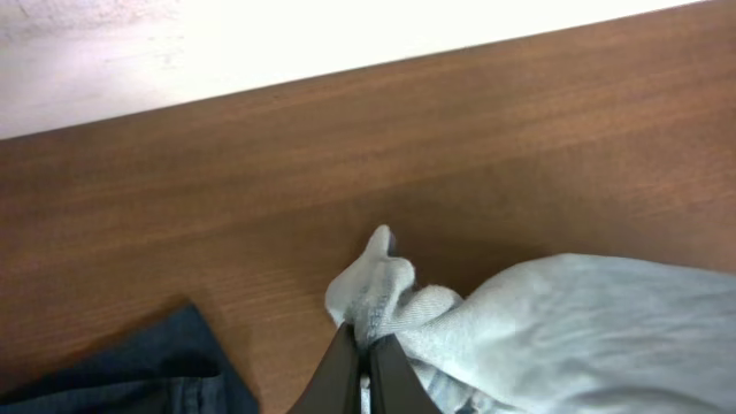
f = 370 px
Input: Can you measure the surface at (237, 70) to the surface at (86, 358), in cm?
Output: 29.9 cm
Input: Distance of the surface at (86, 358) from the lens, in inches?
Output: 12.6 in
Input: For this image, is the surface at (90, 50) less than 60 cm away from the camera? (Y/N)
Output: Y
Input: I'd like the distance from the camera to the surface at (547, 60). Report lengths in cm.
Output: 43.6 cm
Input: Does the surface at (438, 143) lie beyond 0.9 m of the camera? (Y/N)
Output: N
